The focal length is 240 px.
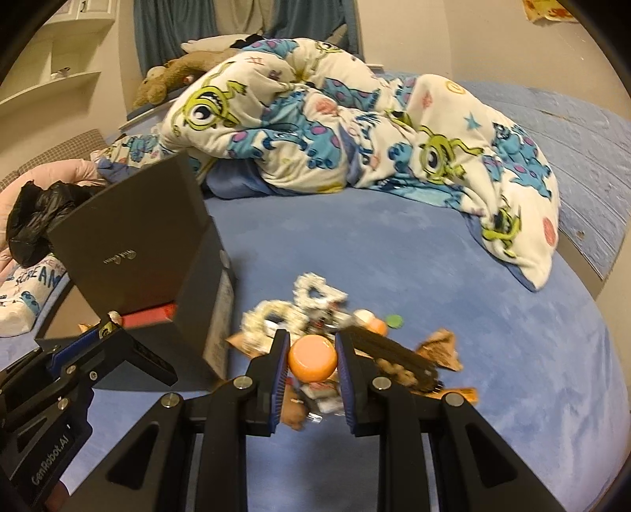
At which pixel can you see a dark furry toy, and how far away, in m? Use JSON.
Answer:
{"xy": [390, 350], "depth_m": 0.215}

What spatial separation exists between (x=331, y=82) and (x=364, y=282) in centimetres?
67.5

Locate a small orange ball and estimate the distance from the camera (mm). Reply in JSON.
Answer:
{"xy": [312, 356], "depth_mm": 104}

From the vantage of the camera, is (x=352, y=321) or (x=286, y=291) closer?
(x=352, y=321)

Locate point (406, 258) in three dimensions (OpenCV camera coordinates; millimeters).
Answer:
(157, -22, 379)

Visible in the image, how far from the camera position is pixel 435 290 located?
31.6 cm

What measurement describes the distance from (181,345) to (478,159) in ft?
2.22

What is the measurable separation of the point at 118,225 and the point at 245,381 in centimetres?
32.0

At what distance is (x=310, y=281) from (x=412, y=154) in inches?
19.05

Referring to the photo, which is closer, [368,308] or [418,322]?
[418,322]

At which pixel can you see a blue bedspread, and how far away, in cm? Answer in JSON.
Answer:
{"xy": [453, 252], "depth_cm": 37.1}

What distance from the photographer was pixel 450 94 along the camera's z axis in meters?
0.44

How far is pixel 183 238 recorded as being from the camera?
292 millimetres

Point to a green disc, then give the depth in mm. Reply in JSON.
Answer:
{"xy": [394, 321], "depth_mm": 285}

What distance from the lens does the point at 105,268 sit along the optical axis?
0.28m

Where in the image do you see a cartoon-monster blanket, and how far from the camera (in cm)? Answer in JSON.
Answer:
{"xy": [335, 117], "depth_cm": 59.4}

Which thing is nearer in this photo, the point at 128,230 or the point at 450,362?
the point at 450,362

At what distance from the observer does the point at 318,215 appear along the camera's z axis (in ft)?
1.76

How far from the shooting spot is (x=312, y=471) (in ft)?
0.55

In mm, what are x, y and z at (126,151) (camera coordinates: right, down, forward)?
(-1092, -713, 977)

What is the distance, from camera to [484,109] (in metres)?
0.43

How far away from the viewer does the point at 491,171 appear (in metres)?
0.39
